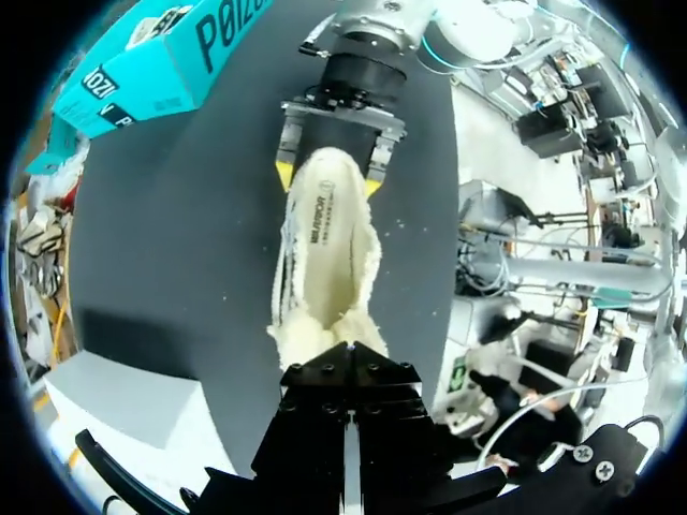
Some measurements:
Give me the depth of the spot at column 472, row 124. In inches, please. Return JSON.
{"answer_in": 50.4}

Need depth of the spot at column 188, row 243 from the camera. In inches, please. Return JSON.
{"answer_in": 8.8}

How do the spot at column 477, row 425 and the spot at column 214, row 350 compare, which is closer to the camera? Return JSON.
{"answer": "spot at column 214, row 350"}

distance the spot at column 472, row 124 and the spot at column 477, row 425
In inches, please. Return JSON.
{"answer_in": 86.4}

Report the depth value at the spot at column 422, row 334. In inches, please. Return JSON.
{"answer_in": 12.8}

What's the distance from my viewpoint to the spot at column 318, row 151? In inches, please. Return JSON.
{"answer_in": 8.6}

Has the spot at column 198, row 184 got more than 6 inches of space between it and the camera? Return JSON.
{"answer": true}

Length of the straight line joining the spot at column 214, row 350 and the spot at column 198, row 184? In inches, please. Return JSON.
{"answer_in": 8.2}

